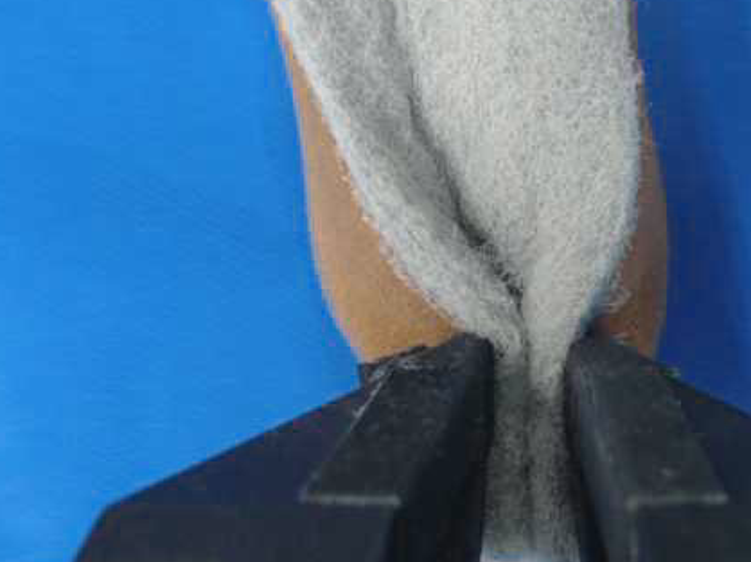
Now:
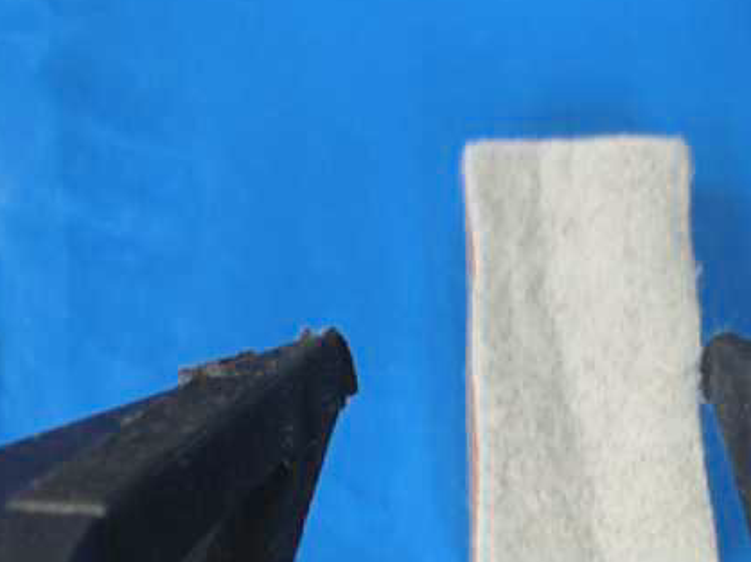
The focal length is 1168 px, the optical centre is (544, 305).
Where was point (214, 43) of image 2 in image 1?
out of view
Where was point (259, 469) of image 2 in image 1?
on the gripper
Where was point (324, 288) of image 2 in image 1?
out of view
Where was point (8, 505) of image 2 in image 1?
on the gripper
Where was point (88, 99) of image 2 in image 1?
out of view
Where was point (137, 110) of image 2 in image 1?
out of view
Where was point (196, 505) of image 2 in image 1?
on the gripper
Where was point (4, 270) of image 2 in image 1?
out of view
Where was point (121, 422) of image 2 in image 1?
on the gripper
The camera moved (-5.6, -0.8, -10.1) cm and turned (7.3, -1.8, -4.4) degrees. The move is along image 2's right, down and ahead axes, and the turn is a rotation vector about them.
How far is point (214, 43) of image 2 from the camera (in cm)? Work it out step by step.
Same point in image 1: out of view, so can't triangulate
Depth ≈ 32.3 cm
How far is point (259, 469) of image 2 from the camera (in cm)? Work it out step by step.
Same point in image 1: it moves with the camera, so can't triangulate
Depth ≈ 12.0 cm
